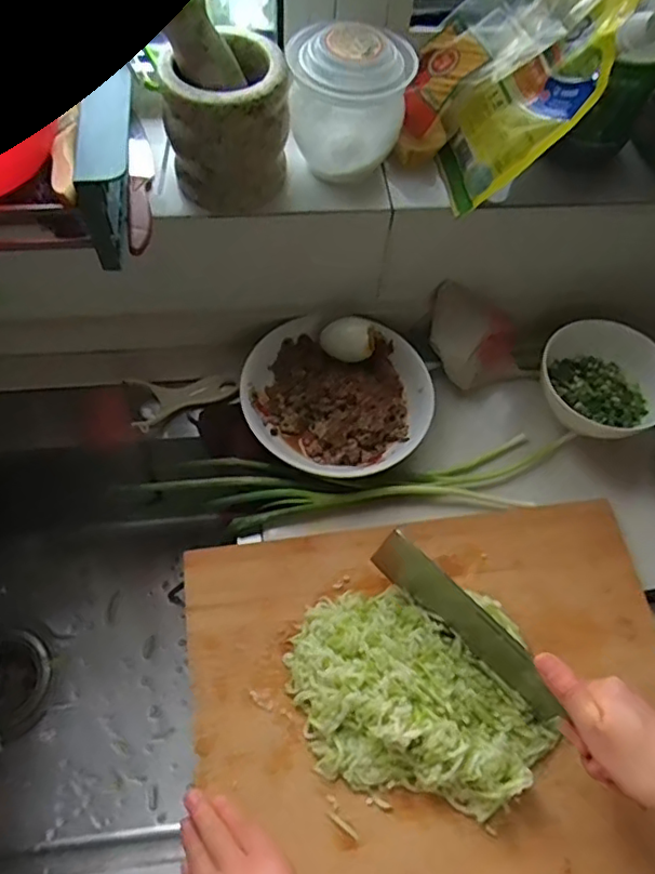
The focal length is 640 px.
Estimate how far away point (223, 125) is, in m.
0.487
